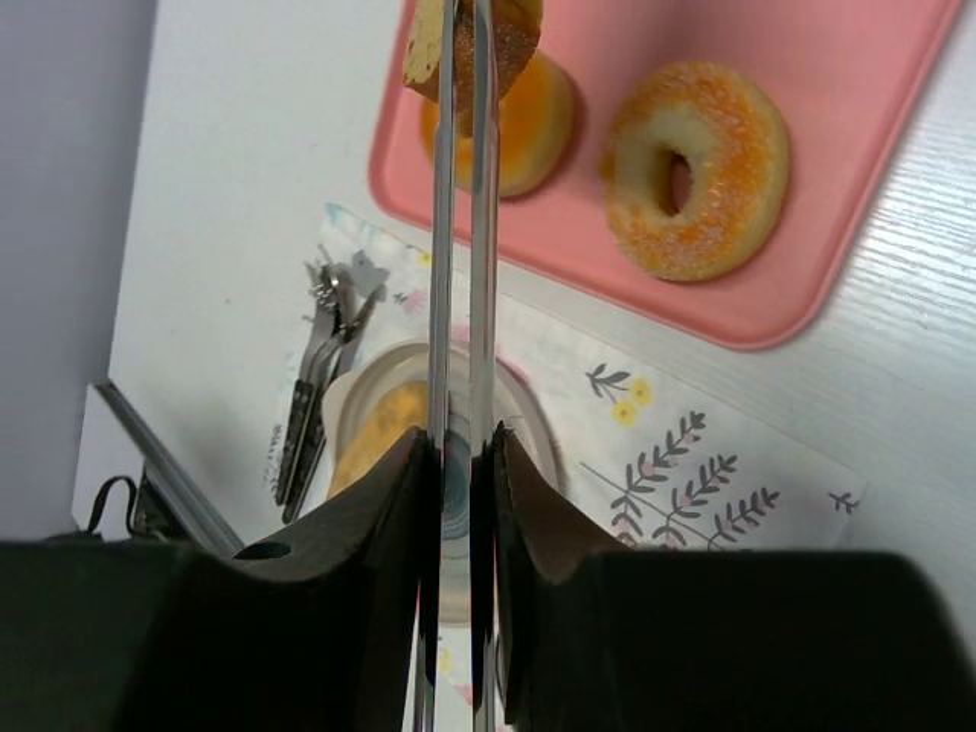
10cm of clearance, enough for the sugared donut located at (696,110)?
yes
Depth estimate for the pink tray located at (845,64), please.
Approximately 24.7cm.
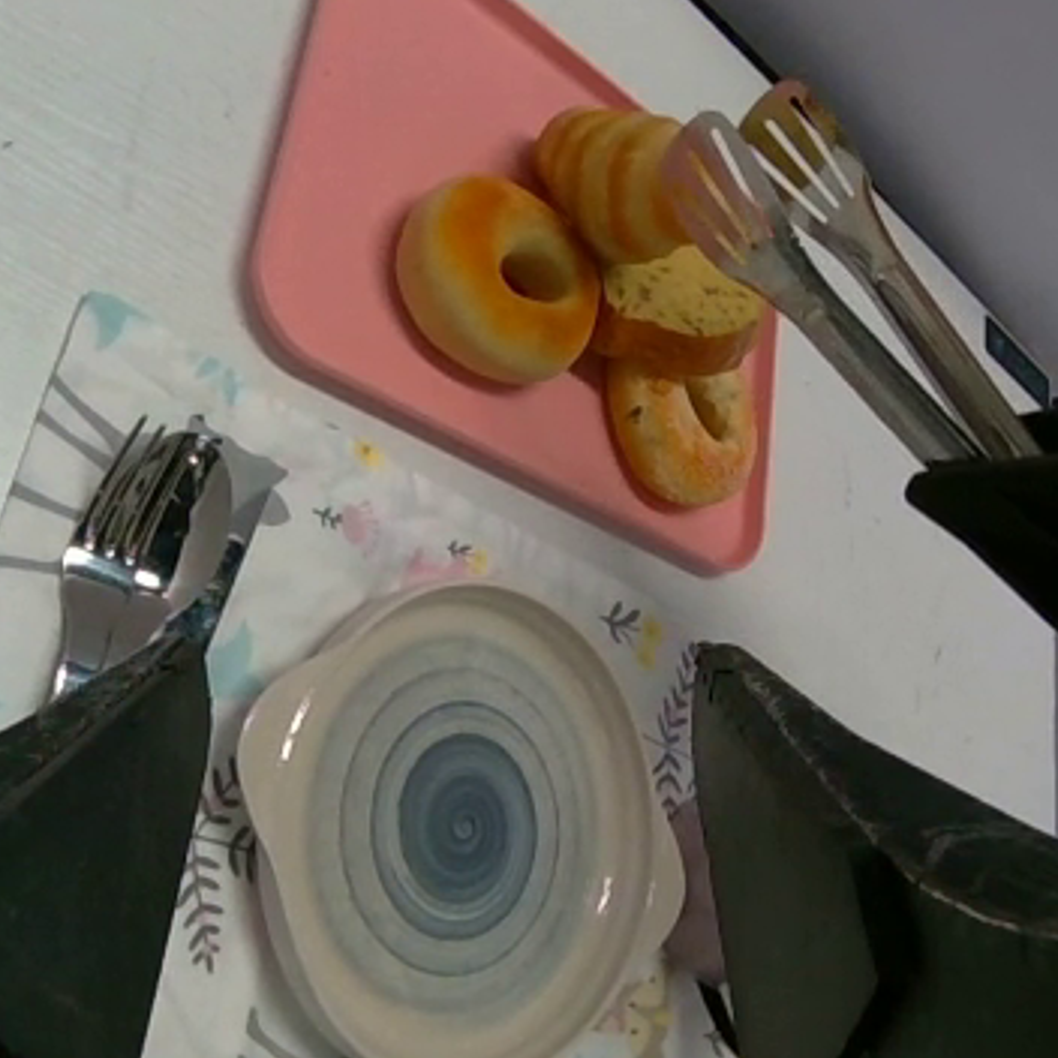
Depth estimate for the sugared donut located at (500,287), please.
Approximately 47.1cm.
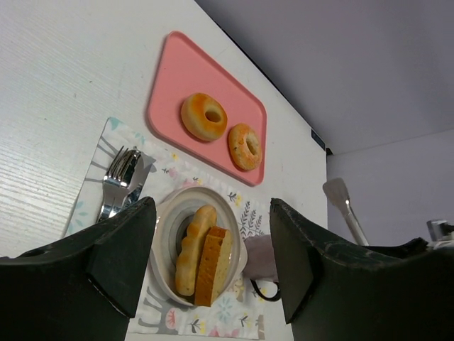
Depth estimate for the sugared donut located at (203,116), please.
Approximately 48.1cm.
